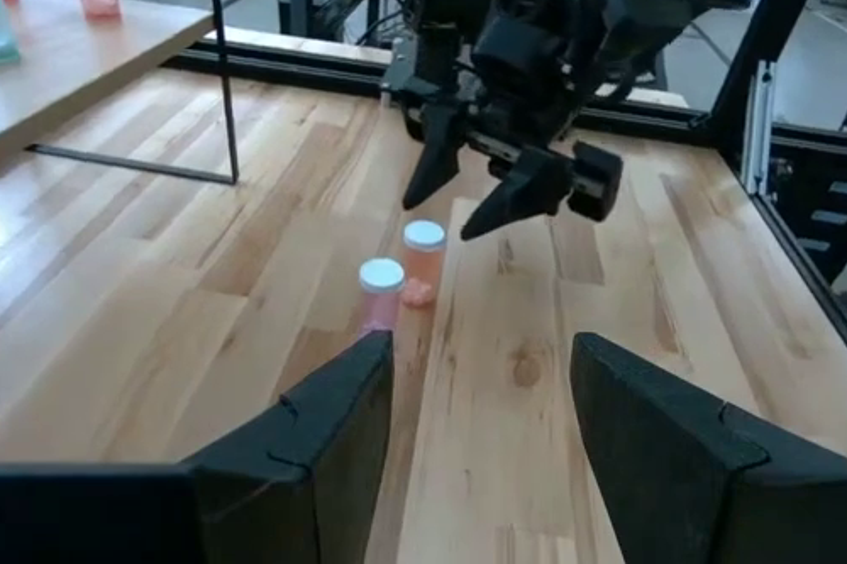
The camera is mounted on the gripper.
Question: how far till the fingertips are even with the pink bottle at (97, 4)
Answer: 31.4 centimeters

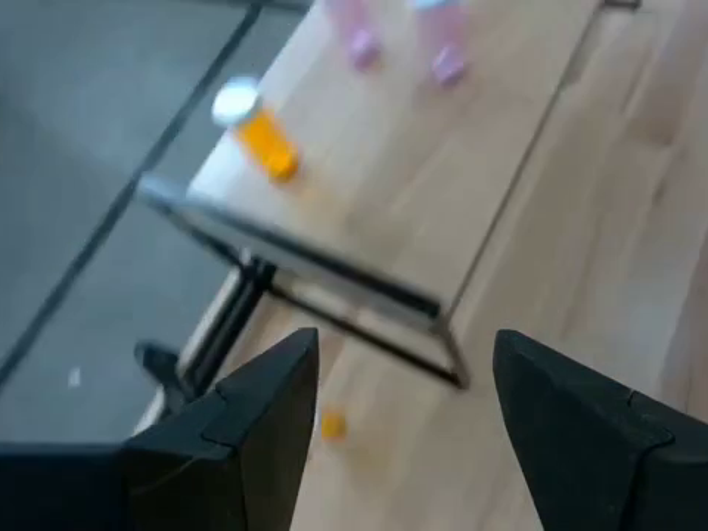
Question: how far till the fingertips are even with the pink bottle at (449, 49)
Answer: 20.3 centimeters

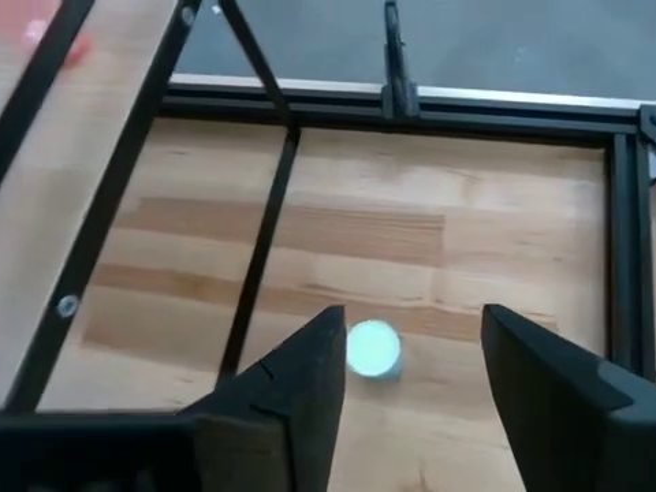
Question: how far till the fingertips are even with the white cap at (372, 340)
Answer: 8.8 centimeters

